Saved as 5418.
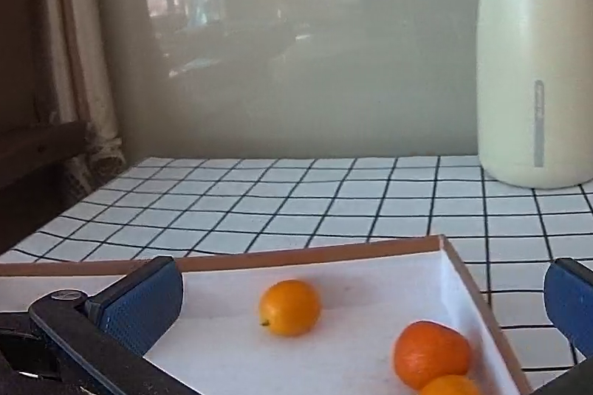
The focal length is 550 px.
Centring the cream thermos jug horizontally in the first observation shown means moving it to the left.
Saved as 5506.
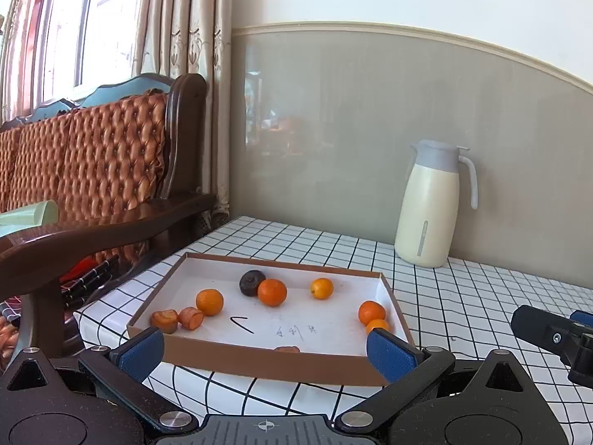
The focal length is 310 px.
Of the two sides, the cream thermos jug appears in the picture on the right.
